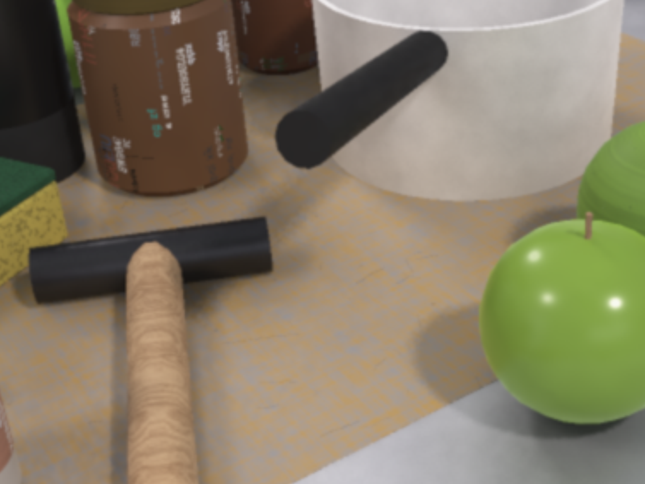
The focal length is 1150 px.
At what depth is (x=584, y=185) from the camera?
499 millimetres

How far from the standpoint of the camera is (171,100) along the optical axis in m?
0.594

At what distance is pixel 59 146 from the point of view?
25.34 inches

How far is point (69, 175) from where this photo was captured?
65.6 centimetres

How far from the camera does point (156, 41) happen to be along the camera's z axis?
577 millimetres

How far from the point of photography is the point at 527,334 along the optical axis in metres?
0.410

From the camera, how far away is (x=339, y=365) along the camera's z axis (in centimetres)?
48.7

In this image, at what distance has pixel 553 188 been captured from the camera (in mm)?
605
